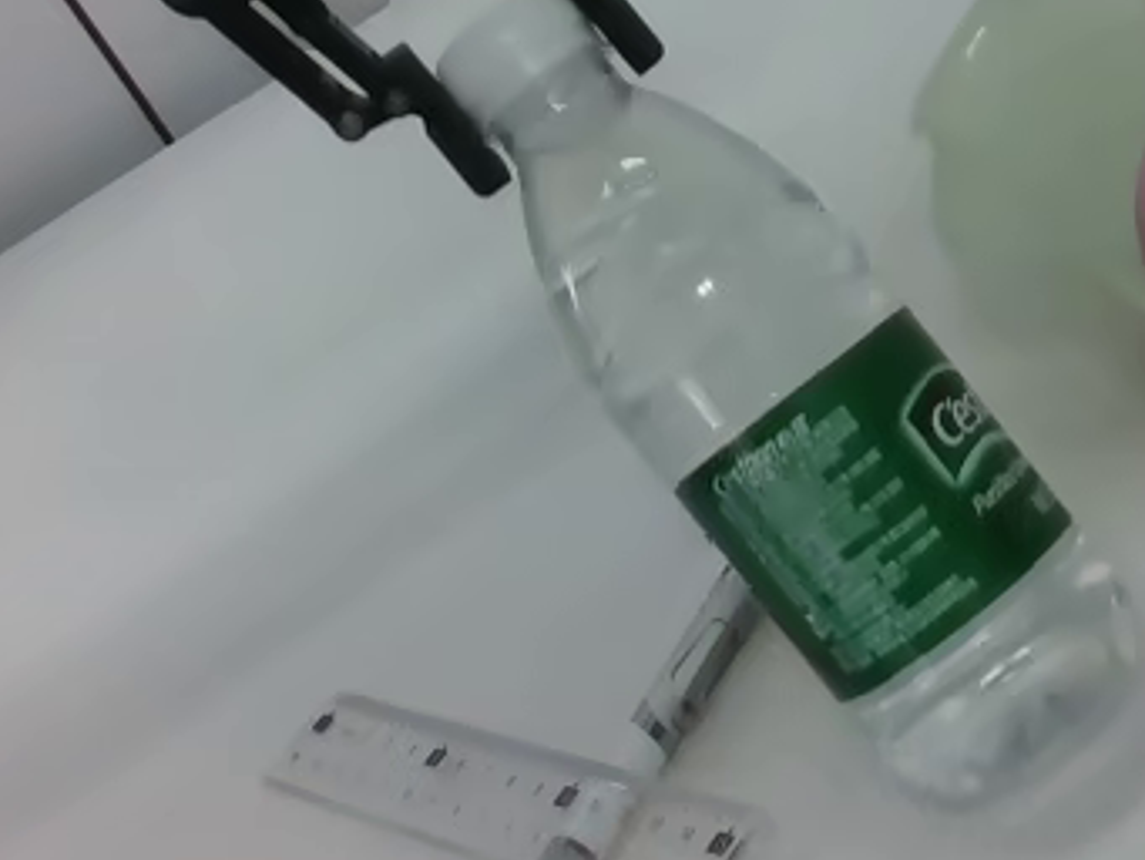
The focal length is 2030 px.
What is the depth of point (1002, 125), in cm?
52.7
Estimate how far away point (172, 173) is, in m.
0.84
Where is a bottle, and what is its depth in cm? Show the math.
Pixel: (820, 478)
Edges: (486, 13), (1061, 745)
Span in pixels = √((1061 - 486)² + (745 - 13)²) = 931 px
Real span ≈ 17.5 cm
Distance = focal length × real span / span in pixels = 2030 × 17.5 / 931 = 38.2 cm
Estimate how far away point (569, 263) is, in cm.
37.9
